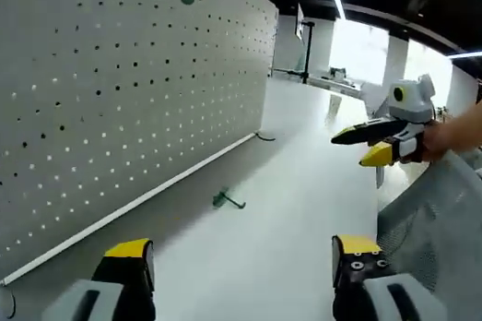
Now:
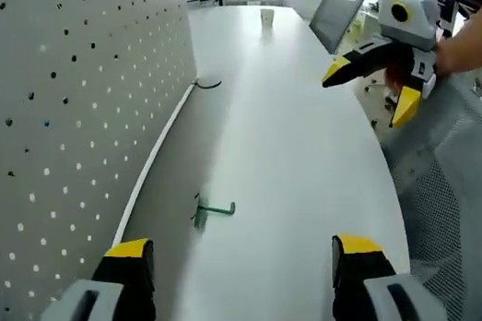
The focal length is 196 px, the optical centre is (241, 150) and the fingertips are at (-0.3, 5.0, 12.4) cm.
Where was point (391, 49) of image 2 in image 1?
[394, 127]
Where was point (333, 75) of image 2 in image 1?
[340, 135]
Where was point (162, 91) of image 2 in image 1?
[225, 128]
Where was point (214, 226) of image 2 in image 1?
[226, 208]
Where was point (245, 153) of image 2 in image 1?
[269, 182]
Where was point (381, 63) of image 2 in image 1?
[381, 133]
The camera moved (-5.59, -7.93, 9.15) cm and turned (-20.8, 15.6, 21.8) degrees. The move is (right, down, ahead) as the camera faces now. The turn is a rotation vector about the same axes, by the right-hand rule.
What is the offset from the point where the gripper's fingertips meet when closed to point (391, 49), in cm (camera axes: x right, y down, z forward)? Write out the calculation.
Match in image 1: (394, 127)
Lens distortion: too large to triangulate
Estimated depth ≈ 16.6 cm
Right of the camera ≈ 18.9 cm
Down from the camera ≈ -12.7 cm
From the fingertips = (right, down, depth) - fingertips = (18.9, -12.7, 16.6) - (-0.3, 5.0, 12.4) = (19.2, -17.7, 4.2) cm
If I closed now, would that point be between the fingertips? no
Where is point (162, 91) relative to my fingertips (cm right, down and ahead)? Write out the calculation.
Match in image 1: (225, 128)
Lens distortion: too large to triangulate
Estimated depth ≈ 27.3 cm
Right of the camera ≈ -12.0 cm
Down from the camera ≈ -8.9 cm
From the fingertips = (right, down, depth) - fingertips = (-12.0, -8.9, 27.3) - (-0.3, 5.0, 12.4) = (-11.7, -13.9, 14.9) cm
If I closed now, would that point be between the fingertips? no
